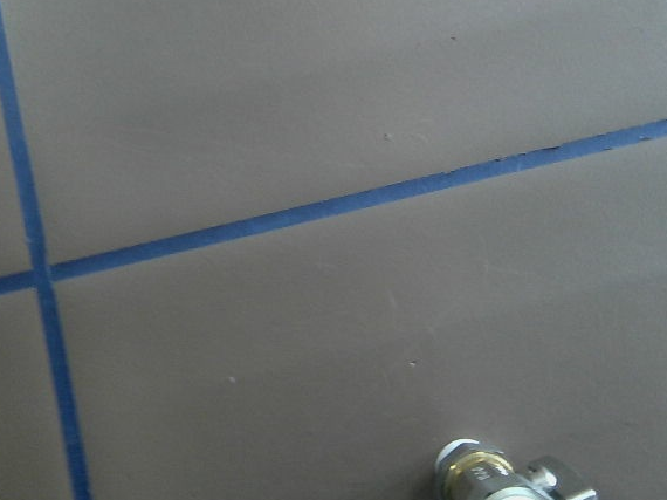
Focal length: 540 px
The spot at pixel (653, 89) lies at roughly 12.8 inches from the camera.
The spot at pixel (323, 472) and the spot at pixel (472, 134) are 8.3 inches apart.
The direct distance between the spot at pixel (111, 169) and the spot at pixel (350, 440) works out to 8.1 inches.
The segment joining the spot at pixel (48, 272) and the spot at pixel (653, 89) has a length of 14.5 inches.
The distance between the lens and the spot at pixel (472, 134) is 12.6 inches.
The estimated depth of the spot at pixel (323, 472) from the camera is 11.9 inches.
